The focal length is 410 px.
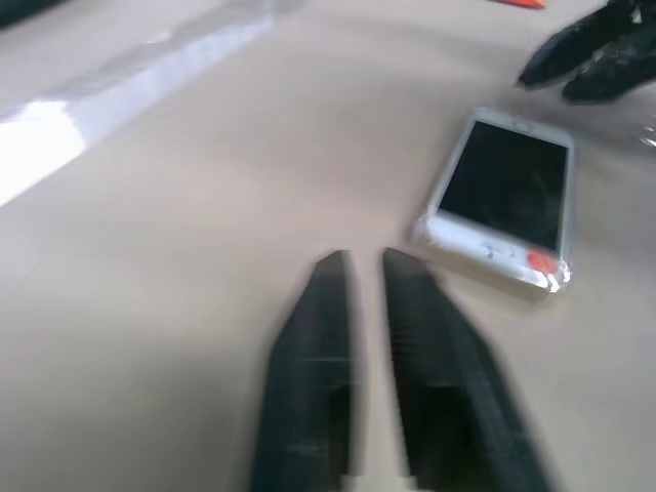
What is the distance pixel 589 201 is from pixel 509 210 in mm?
53

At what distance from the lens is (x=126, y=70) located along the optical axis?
9.49 inches

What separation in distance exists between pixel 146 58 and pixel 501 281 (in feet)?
0.805

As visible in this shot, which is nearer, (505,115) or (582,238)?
(582,238)

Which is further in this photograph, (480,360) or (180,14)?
(180,14)

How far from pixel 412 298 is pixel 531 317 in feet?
0.296

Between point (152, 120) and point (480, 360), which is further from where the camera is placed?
point (152, 120)

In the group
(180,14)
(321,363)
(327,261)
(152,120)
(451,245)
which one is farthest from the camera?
(180,14)

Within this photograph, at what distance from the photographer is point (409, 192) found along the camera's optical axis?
0.182 m

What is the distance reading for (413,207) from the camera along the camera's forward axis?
175 mm

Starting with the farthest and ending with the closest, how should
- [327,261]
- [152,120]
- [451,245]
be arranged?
[152,120], [451,245], [327,261]

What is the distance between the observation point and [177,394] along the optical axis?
0.104 m

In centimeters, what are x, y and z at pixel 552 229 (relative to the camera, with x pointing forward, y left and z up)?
(16.5, -9.2, 0.8)

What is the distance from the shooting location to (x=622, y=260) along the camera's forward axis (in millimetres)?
166

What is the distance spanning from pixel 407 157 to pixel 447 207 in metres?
0.044

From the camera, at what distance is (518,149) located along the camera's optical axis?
0.201 meters

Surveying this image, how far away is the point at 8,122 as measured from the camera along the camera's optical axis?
0.194 meters

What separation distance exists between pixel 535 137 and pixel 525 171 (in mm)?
34

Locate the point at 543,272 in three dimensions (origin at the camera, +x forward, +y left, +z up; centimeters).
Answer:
(14.8, -7.9, -0.9)

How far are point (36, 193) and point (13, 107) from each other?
0.255ft

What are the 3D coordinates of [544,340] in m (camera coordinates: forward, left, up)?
(0.136, -0.073, -0.032)

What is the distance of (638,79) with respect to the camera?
196 mm

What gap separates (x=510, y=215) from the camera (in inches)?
6.60
